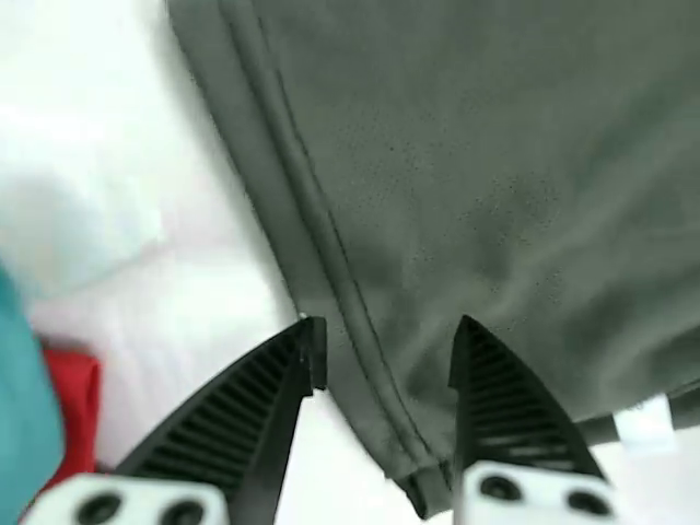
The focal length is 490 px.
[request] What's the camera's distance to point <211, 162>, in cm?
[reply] ~12.5 cm
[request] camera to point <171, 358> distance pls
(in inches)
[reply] ~6.1 in
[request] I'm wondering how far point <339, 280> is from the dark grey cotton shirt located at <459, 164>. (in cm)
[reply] ~4.6 cm
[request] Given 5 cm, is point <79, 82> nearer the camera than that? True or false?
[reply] False
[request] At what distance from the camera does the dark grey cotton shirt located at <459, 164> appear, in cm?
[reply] ~12.7 cm
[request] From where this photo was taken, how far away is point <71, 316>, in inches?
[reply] ~5.7 in
